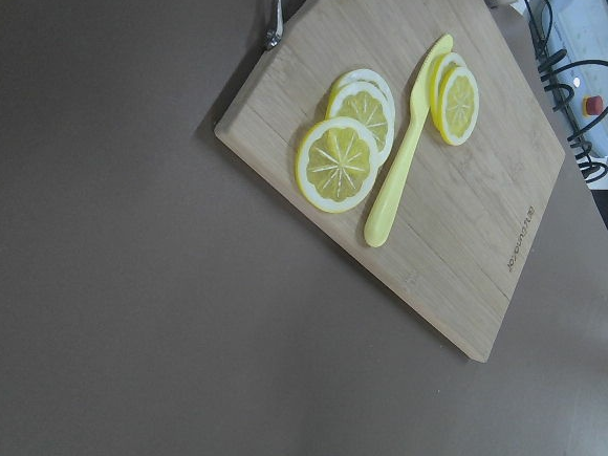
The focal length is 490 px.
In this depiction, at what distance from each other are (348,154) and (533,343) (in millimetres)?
369

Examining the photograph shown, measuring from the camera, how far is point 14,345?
21.6 cm

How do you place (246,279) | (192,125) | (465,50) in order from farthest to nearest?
(465,50) → (246,279) → (192,125)

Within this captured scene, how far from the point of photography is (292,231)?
1.019 ft

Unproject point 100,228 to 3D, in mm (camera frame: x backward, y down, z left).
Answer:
(-236, 0, 98)

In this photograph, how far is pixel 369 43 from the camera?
1.034 feet

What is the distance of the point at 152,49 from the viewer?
245mm

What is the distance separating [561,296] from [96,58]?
548mm

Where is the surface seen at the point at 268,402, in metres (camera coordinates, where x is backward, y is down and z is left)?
(-0.309, 0.110, 0.022)

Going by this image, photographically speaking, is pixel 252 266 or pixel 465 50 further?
pixel 465 50

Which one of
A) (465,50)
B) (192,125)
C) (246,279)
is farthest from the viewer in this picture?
(465,50)

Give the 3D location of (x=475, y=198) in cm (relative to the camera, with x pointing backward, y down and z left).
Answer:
(-40.8, -2.5, -14.4)

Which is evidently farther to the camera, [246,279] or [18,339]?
[246,279]

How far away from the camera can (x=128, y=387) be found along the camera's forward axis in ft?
0.821

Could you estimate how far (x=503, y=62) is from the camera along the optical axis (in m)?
0.417

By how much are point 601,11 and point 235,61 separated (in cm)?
73.3

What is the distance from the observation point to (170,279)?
0.855 feet

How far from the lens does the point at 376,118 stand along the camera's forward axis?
1.031ft

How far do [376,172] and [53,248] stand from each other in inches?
7.39

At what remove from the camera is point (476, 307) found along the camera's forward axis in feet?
1.389

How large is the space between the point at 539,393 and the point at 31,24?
1.915 ft

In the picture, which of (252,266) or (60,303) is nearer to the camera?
(60,303)

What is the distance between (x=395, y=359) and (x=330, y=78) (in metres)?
0.222
